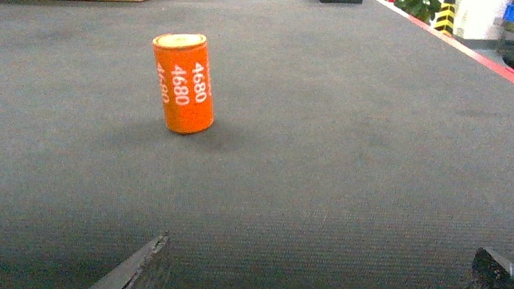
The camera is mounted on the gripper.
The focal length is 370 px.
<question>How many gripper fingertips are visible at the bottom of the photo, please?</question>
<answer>Two fingertips</answer>
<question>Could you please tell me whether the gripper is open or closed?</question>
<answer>The gripper is open, with its fingertips far apart at the bottom corners.</answer>
<question>How long is it, the thing at (184, 81)? Use m. Round it.</question>
<answer>0.09 meters</answer>
<question>How broad is the thing at (184, 81)? Use m. Round it.</question>
<answer>0.04 meters</answer>
<question>What depth would a depth sensor at the camera report for the thing at (184, 81)? Use m. Round it.</question>
<answer>0.31 meters</answer>
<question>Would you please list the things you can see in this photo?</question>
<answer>I can see an orange cylinder with white lettering, a dark grey surface, two dark gripper fingertips, and some partly visible objects along the far edge.</answer>
